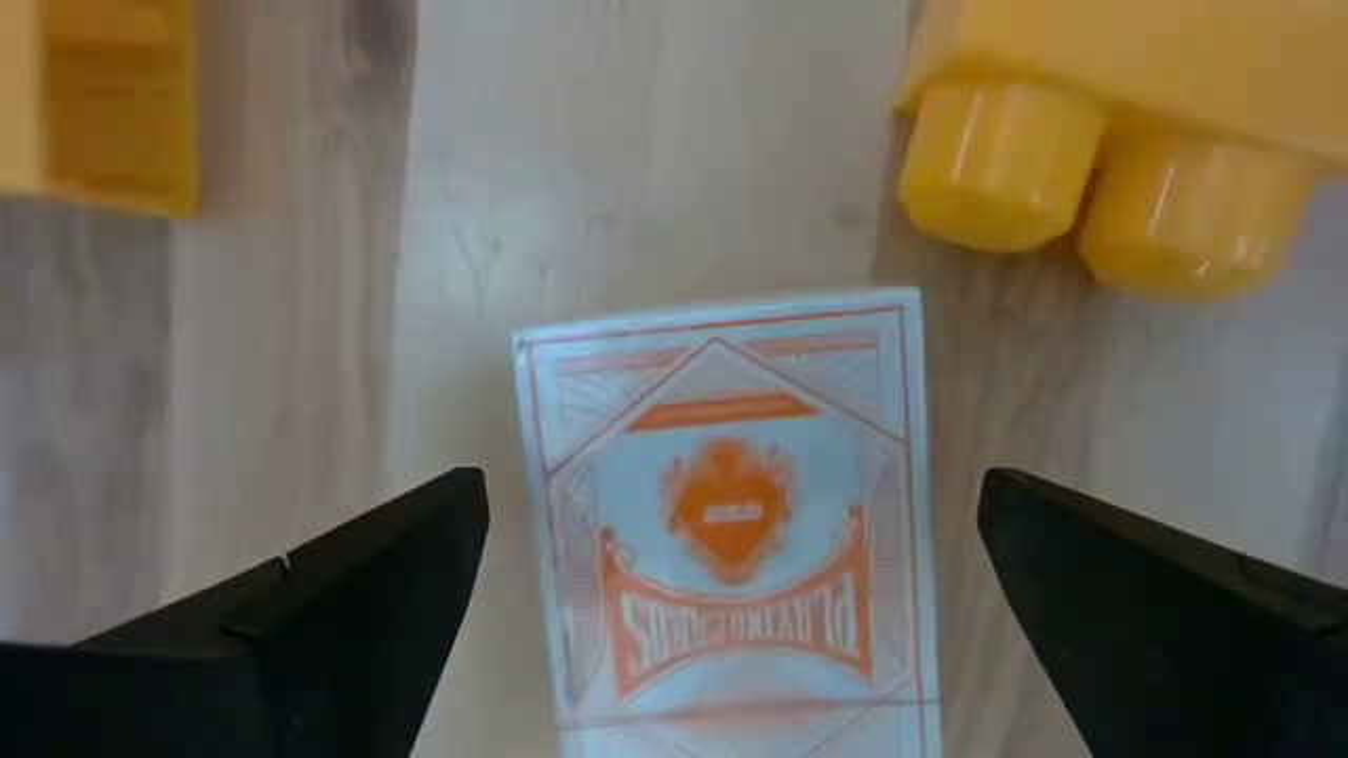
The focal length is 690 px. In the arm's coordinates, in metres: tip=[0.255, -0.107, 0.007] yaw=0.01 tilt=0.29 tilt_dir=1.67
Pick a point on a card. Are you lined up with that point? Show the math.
Card: at (723, 420)
Spot straight below the gripper: (738, 495)
Gap right in the picture ≈ -0.003 m
Gap up in the picture ≈ 0.013 m
Picture right, in the arm's axes = (cos(yaw), sin(yaw)) = (cos(0.01), sin(0.01)) = (1.000, 0.010)
Picture up, in the arm's axes = (-sin(yaw), cos(yaw)) = (-0.010, 1.000)
Move = gap right × picture right + gap up × picture up = -0.003 × (1.000, 0.010) + 0.013 × (-0.010, 1.000) = (-0.003, 0.013) m
New position = tip + move = (0.255, -0.107) + (-0.003, 0.013) = (0.252, -0.094) m
Length of the move = √((-0.003)² + 0.013²) = 0.013 m
Lined up (within 0.02 m)? 0.013 < 0.02, so yes
